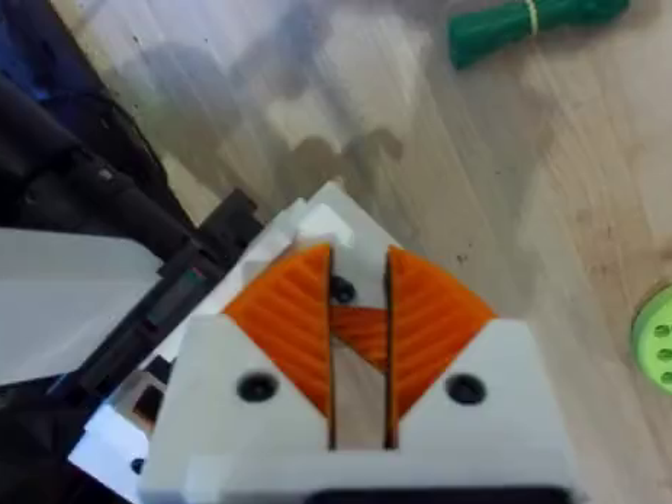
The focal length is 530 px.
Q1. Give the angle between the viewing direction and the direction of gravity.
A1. approximately 26 deg

